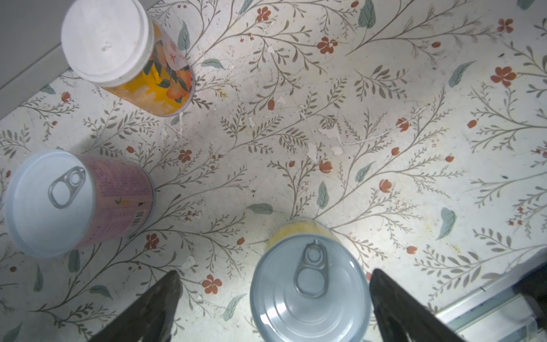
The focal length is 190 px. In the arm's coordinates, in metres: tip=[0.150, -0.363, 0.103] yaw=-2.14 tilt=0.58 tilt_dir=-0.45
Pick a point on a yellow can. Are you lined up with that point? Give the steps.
Yellow can: pixel (309, 293)
Spot straight below the gripper: (275, 260)
Gap right in the picture ≈ 0.021 m
Gap up in the picture ≈ -0.018 m
Picture right, in the arm's axes = (cos(yaw), sin(yaw)) = (cos(-2.14), sin(-2.14)) = (-0.539, -0.842)
Picture up, in the arm's axes = (-sin(yaw), cos(yaw)) = (0.842, -0.539)
Move = gap right × picture right + gap up × picture up = 0.021 × (-0.539, -0.842) + (-0.018) × (0.842, -0.539) = (-0.026, -0.008) m
Goal = tip + move = (0.150, -0.363) + (-0.026, -0.008) = (0.124, -0.371) m
Length of the move = √((-0.026)² + (-0.008)²) = 0.027 m
Lined up (within 0.02 m)? 0.027 ≥ 0.02, so no
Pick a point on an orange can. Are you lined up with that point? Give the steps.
Orange can: pixel (118, 50)
Spot straight below the gripper: (275, 260)
Gap right in the picture ≈ -0.108 m
Gap up in the picture ≈ 0.133 m
Picture right, in the arm's axes = (cos(yaw), sin(yaw)) = (cos(-2.14), sin(-2.14)) = (-0.539, -0.842)
Picture up, in the arm's axes = (-sin(yaw), cos(yaw)) = (0.842, -0.539)
Move = gap right × picture right + gap up × picture up = -0.108 × (-0.539, -0.842) + 0.133 × (0.842, -0.539) = (0.170, 0.019) m
Goal = tip + move = (0.150, -0.363) + (0.170, 0.019) = (0.320, -0.344) m
Length of the move = √(0.170² + 0.019²) = 0.171 m
Lined up (within 0.02 m)? 0.171 ≥ 0.02, so no
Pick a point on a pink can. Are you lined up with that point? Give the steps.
Pink can: pixel (74, 201)
Spot straight below the gripper: (275, 260)
Gap right in the picture ≈ -0.149 m
Gap up in the picture ≈ 0.036 m
Picture right, in the arm's axes = (cos(yaw), sin(yaw)) = (cos(-2.14), sin(-2.14)) = (-0.539, -0.842)
Picture up, in the arm's axes = (-sin(yaw), cos(yaw)) = (0.842, -0.539)
Move = gap right × picture right + gap up × picture up = -0.149 × (-0.539, -0.842) + 0.036 × (0.842, -0.539) = (0.111, 0.106) m
Goal = tip + move = (0.150, -0.363) + (0.111, 0.106) = (0.261, -0.257) m
Length of the move = √(0.111² + 0.106²) = 0.153 m
Lined up (within 0.02 m)? 0.153 ≥ 0.02, so no
